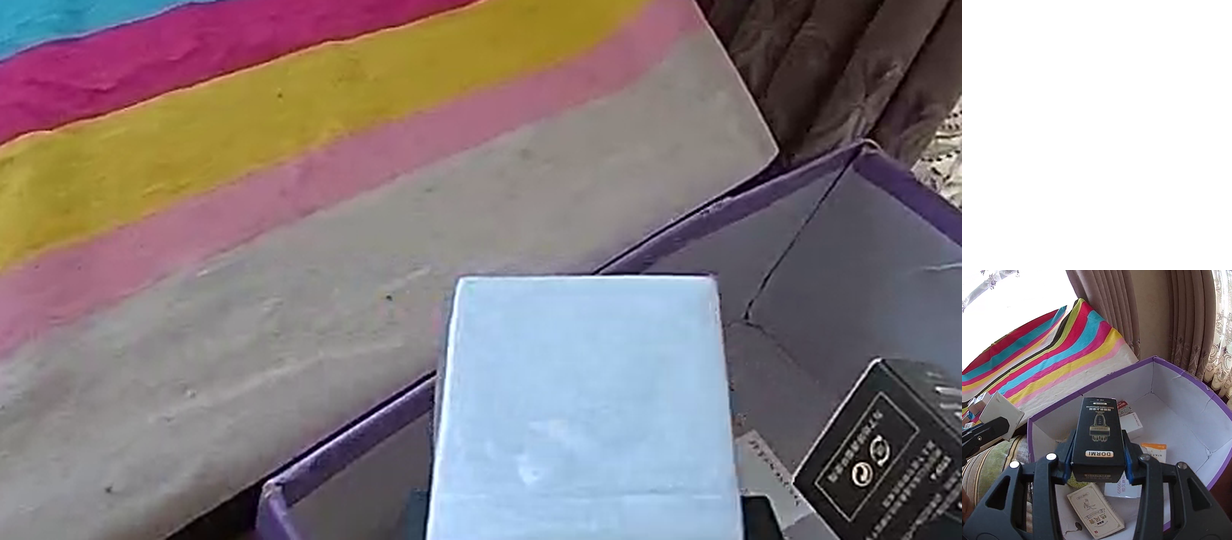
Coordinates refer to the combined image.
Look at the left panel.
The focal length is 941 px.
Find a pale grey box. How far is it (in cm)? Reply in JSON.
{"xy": [583, 440], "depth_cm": 9.9}
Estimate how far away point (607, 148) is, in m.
0.33
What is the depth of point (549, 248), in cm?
28.1
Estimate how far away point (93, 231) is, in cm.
22.1
